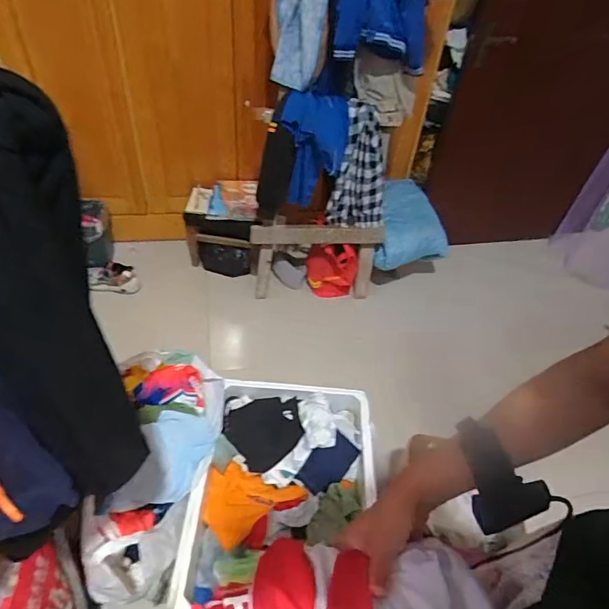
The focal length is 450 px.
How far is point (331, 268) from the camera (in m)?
1.772
